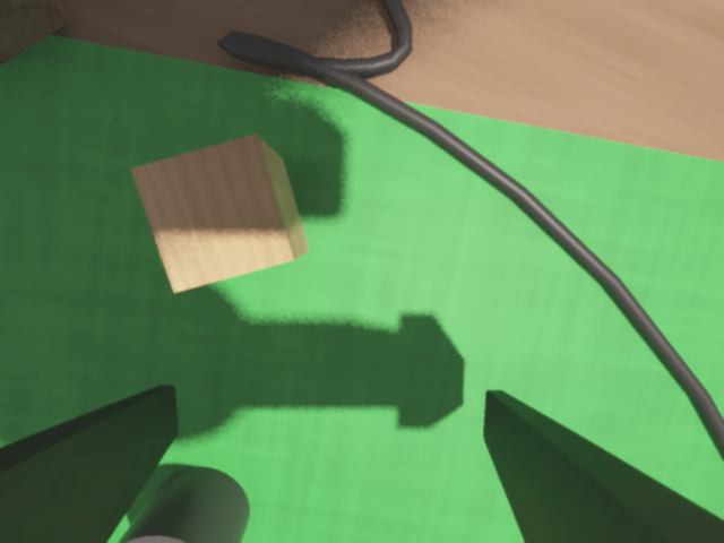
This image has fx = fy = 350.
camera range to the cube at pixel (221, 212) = 81 mm
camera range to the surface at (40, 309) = 112 mm
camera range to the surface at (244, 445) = 120 mm
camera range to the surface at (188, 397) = 118 mm
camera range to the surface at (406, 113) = 103 mm
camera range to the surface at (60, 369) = 115 mm
